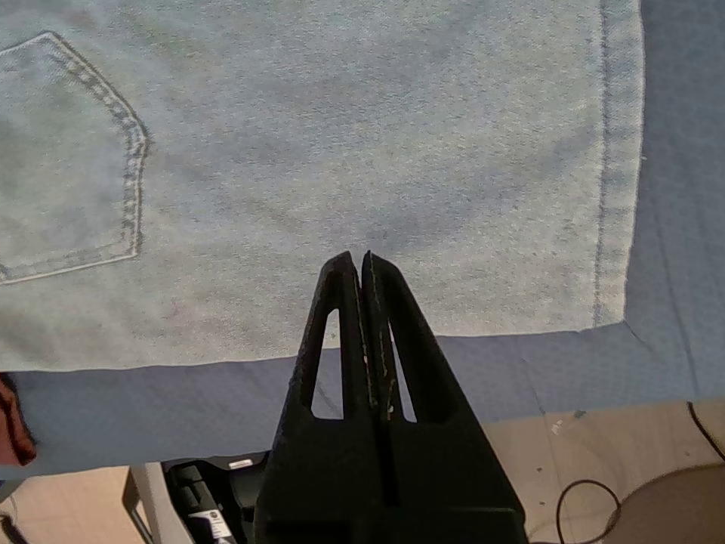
distance from the denim shorts located at (300, 151) to point (122, 35) is roughly 11.5cm
The nearer to the camera, of the denim shorts located at (300, 151) and point (220, 413), is the denim shorts located at (300, 151).
The photo places point (559, 119) at a depth of 25.2cm.
Point (254, 391) has a depth from the camera of 34.1cm.
The photo places point (704, 173) at a depth of 25.3cm.
Measured from the camera, point (122, 35) is 25.2cm away.
The straight-line distance between point (220, 413) and point (559, 119) is 29.4cm.
The real-world distance between point (254, 391) and point (29, 72) is approximately 24.5cm.
